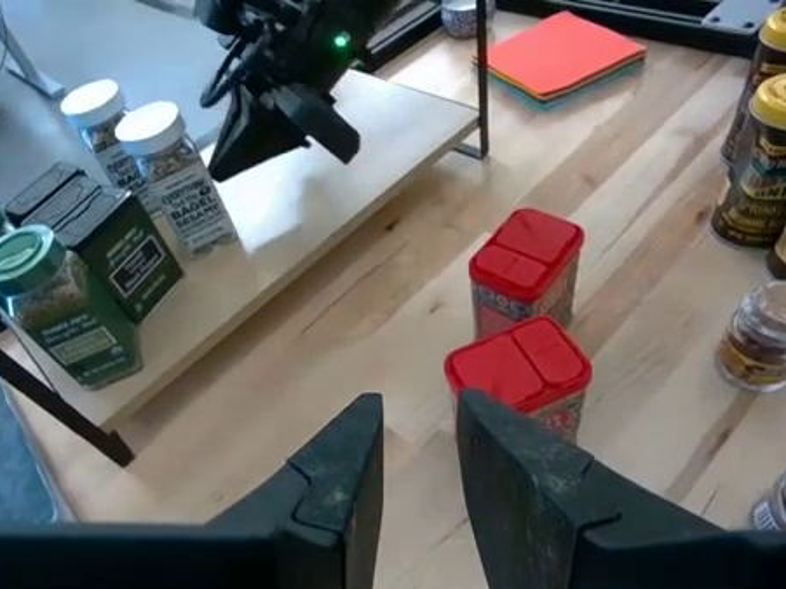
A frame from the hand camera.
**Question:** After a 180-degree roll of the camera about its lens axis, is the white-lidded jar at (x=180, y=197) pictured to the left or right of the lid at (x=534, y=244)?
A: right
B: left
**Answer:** A

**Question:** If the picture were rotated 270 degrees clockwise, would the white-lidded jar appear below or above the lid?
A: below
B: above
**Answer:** A

